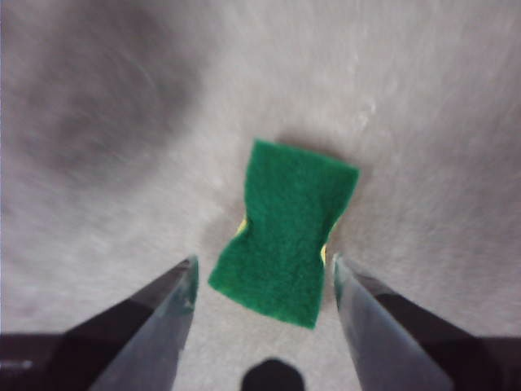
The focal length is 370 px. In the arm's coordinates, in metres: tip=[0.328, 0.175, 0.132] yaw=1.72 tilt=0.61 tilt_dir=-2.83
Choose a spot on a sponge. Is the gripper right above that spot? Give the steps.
Sponge: pixel (299, 189)
Spot straight below the gripper: (281, 271)
Gap right in the picture ~ 0.011 m
Gap up in the picture ~ 0.049 m
Picture right, in the arm's axes = (cos(yaw), sin(yaw)) = (cos(1.72), sin(1.72)) = (-0.149, 0.989)
Picture up, in the arm's axes = (-sin(yaw), cos(yaw)) = (-0.989, -0.149)
Move = gap right * picture right + gap up * picture up = 0.011 * (-0.149, 0.989) + 0.049 * (-0.989, -0.149) = (-0.050, 0.004) m
Goal = tip + move = (0.328, 0.175) + (-0.050, 0.004) = (0.278, 0.179) m
Length of the move = sqrt((-0.050)**2 + 0.004**2) = 0.050 m
Lined up (within 0.02 m)? 0.050 >= 0.02, so no
